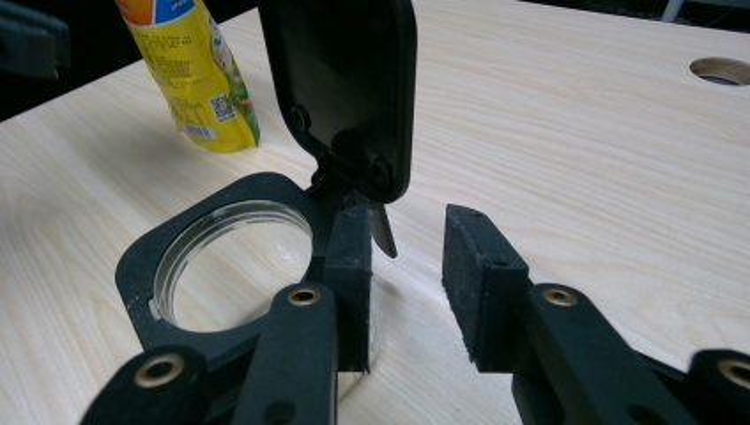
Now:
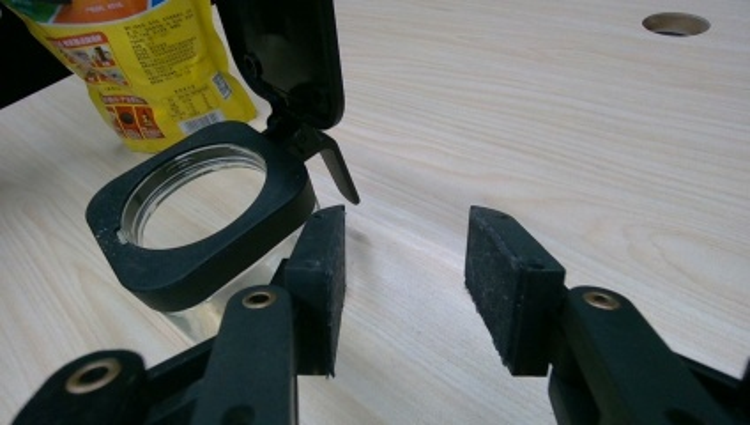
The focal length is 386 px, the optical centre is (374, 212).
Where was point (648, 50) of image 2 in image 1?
[697, 98]
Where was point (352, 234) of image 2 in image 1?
[384, 285]
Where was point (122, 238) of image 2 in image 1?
[155, 309]
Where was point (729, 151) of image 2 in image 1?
out of view
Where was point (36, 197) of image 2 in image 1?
[54, 214]
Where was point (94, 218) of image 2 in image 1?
[125, 283]
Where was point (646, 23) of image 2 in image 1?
[693, 68]
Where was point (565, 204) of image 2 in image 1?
[612, 270]
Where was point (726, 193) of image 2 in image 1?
out of view
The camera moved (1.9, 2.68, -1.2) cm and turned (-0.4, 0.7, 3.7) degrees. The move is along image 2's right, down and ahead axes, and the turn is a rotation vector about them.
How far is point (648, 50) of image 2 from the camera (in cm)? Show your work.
Match in image 1: (697, 98)
Lens distortion: small
Corrected for the turn = (697, 98) rotated by (0.4, -0.7, -3.7) degrees = (682, 76)
Shift in x = 682 - 648 = 34 px
Pixels from centre = 682 - 374 = 308 px
Depth = (focal length * move right - pixels from centre * move ahead) / shift = (386 * 1.9 - 308 * (-1.2)) / 34 = (733.4 - (-369.6)) / 34 = 1103 / 34 = 32.4 cm
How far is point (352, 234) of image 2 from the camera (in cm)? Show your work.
Match in image 1: (384, 285)
Lens distortion: small
Corrected for the turn = (384, 285) rotated by (0.4, -0.7, -3.7) degrees = (384, 282)
Shift in y = 282 - 234 = 48 px
Pixels from centre = 282 - 212 = 70 px
Depth = (focal length * move down - pixels from centre * move ahead) / shift = (386 * 2.68 - 70 * (-1.2)) / 48 = (1034.48 - (-84)) / 48 = 1118.48 / 48 = 23.3 cm
